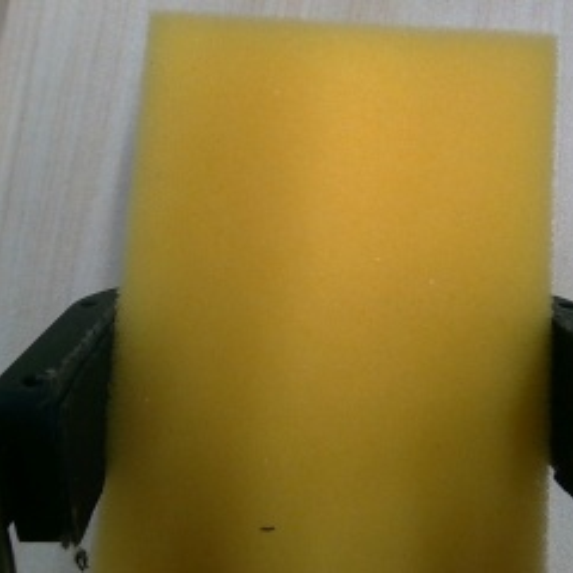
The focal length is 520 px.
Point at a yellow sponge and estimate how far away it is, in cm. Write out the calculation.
Location: (328, 407)
Opposite edges: (123, 293), (548, 305)
Size in pixels = √((548 − 123)² + (305 − 293)²) = 425 px
Actual size ≈ 6.9 cm
Depth = focal length × actual size / size in pixels = 520 × 6.9 / 425 = 8.4 cm
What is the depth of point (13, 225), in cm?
12.1
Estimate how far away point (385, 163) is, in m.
0.083
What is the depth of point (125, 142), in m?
0.123
